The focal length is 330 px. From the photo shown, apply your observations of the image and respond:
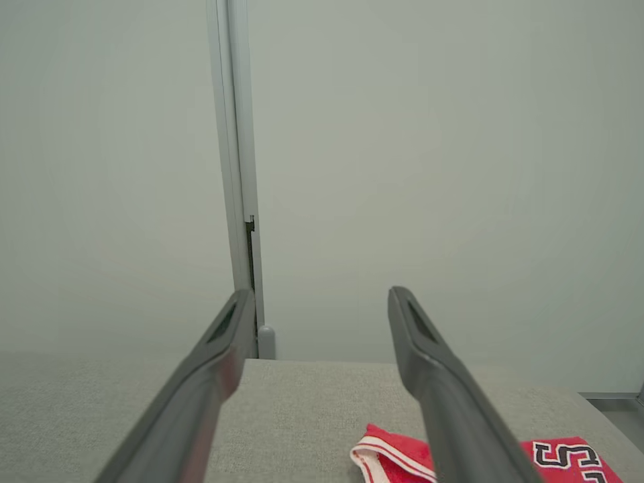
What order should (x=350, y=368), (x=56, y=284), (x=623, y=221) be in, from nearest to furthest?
(x=350, y=368) → (x=623, y=221) → (x=56, y=284)

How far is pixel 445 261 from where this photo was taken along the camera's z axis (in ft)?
2.243

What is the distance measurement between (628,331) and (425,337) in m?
0.914

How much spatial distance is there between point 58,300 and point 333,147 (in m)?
0.727

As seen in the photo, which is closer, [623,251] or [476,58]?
[476,58]

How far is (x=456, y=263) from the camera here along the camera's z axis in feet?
2.244

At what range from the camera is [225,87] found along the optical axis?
621mm

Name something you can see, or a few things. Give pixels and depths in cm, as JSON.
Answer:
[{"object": "folded garment", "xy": [397, 443], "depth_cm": 26.6}]

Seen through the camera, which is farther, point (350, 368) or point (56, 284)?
point (56, 284)

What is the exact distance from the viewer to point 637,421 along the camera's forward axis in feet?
2.408

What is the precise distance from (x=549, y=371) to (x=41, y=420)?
36.50 inches

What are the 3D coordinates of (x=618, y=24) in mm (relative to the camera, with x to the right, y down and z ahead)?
(493, -362, 558)

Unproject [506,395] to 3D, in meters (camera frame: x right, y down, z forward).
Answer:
(0.217, 0.181, 0.375)

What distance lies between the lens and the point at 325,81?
609 mm

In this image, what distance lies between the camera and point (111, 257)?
2.354 feet

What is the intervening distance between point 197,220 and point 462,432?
693mm

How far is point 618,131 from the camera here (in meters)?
0.601

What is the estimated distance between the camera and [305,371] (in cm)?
41.9
